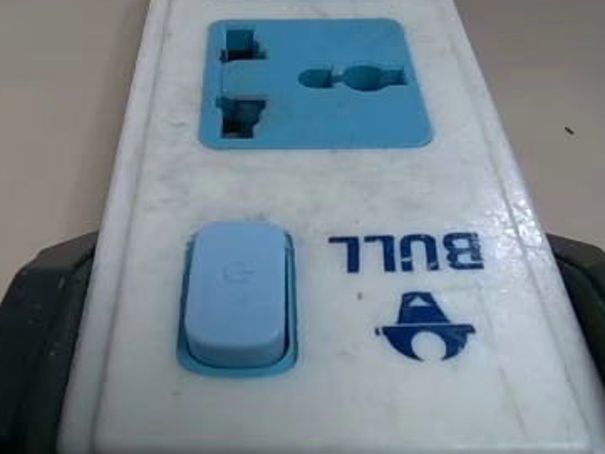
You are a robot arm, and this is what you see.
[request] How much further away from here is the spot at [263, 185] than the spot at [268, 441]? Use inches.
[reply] Taking the spot at [268, 441] as the reference, the spot at [263, 185] is farther away by 0.8 inches.
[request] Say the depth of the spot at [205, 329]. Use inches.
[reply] Measured from the camera, the spot at [205, 329] is 2.6 inches away.
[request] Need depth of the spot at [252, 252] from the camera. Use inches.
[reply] The camera's distance to the spot at [252, 252] comes out to 2.9 inches.
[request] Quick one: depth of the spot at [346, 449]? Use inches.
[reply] The estimated depth of the spot at [346, 449] from the camera is 2.5 inches.
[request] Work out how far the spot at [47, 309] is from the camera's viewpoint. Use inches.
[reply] The distance between the lens and the spot at [47, 309] is 2.7 inches.
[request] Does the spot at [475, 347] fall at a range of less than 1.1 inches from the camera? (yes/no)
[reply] no
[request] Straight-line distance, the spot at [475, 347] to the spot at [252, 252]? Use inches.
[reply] The straight-line distance between the spot at [475, 347] and the spot at [252, 252] is 1.0 inches.
